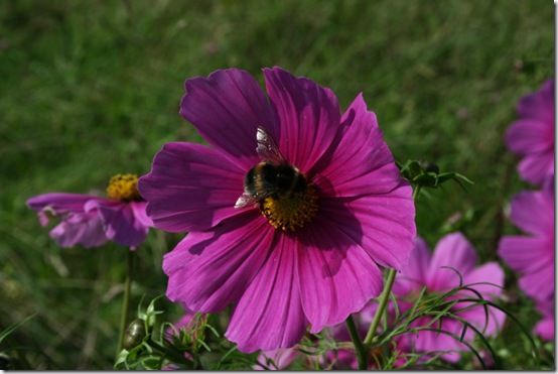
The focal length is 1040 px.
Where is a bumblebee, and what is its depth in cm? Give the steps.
Location: (270, 175)
Edges: (260, 204), (276, 145)
Span in pixels = √((276 - 260)² + (204 - 145)²) = 61 px
True span ≈ 1.6 cm
Distance = focal length × true span / span in pixels = 1040 × 1.6 / 61 = 27.3 cm
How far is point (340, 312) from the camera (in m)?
0.258
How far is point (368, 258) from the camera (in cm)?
26.6
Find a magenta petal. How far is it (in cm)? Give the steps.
Location: (270, 303)
Edges: (256, 350), (291, 238)
Span in pixels = √((291 - 256)² + (350 - 238)²) = 117 px
True span ≈ 3.0 cm
Distance = focal length × true span / span in pixels = 1040 × 3.0 / 117 = 26.7 cm
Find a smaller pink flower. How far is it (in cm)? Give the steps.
Location: (441, 282)
Edges: (443, 358), (454, 233)
Span in pixels = √((454 - 443)² + (358 - 233)²) = 125 px
True span ≈ 4.6 cm
Distance = focal length × true span / span in pixels = 1040 × 4.6 / 125 = 38.3 cm
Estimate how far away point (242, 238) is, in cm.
28.2
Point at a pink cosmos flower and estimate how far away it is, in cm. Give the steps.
Location: (280, 207)
Edges: (228, 70), (322, 328)
Span in pixels = √((322 - 228)² + (328 - 70)²) = 275 px
True span ≈ 7.3 cm
Distance = focal length × true span / span in pixels = 1040 × 7.3 / 275 = 27.6 cm
